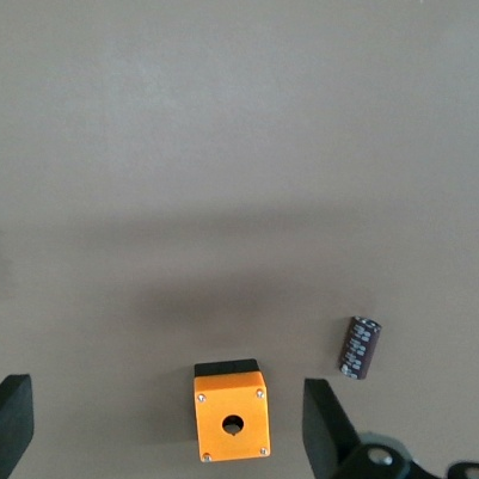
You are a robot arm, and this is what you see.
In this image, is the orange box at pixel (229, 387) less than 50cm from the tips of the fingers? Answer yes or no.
yes
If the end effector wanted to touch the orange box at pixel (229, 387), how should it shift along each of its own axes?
right 4.1cm, down 14.1cm and forward 28.6cm
